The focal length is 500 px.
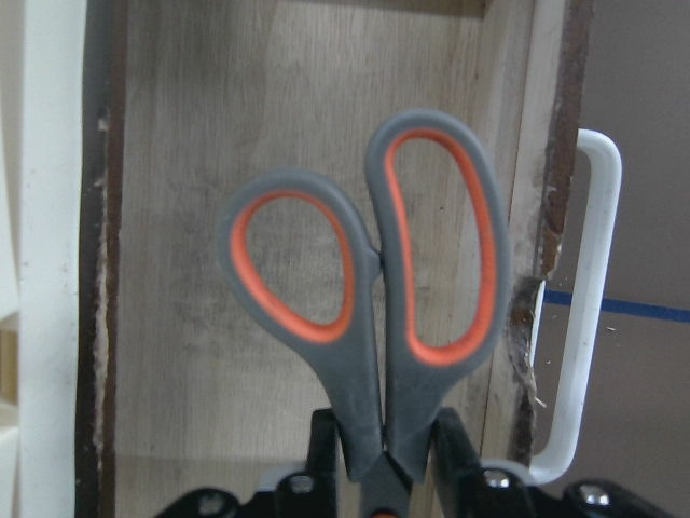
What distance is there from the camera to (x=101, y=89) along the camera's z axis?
0.15 m

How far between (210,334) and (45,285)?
11.3 centimetres

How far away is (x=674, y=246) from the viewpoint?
368 millimetres

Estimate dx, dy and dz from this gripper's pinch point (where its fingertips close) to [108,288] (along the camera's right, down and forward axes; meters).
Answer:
(-0.092, -0.048, 0.007)

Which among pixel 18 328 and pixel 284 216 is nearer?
pixel 18 328

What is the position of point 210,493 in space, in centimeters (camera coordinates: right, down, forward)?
(-2.9, 5.0, 10.7)

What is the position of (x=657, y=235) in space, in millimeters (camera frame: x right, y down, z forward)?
(229, -18, 367)

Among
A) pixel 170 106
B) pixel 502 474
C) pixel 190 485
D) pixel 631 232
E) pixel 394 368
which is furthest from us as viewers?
pixel 631 232

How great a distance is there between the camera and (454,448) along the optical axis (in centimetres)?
13.1

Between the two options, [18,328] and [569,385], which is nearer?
[18,328]

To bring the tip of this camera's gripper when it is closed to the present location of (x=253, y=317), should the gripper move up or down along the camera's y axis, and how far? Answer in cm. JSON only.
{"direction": "up", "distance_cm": 4.2}

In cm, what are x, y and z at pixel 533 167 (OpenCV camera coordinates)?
(7.3, -3.6, 19.5)

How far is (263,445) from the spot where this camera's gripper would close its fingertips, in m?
0.13

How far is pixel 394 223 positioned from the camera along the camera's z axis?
0.13 meters

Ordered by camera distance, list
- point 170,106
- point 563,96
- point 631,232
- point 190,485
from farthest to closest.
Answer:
point 631,232, point 190,485, point 170,106, point 563,96

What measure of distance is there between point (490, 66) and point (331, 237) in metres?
0.11

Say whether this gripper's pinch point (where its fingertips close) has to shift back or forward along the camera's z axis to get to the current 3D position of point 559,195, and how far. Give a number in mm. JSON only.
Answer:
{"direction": "forward", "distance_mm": 24}

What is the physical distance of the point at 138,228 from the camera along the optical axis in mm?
243

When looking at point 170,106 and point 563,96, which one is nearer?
point 563,96

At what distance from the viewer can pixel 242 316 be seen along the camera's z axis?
0.25 meters

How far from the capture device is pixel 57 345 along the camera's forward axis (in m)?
0.15

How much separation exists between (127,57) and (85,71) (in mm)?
96

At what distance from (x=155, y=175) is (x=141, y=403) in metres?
0.12

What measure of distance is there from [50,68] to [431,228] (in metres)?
0.17

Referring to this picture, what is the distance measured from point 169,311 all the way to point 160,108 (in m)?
0.10

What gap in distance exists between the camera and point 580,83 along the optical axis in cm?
18.0

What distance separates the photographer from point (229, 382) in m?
0.26
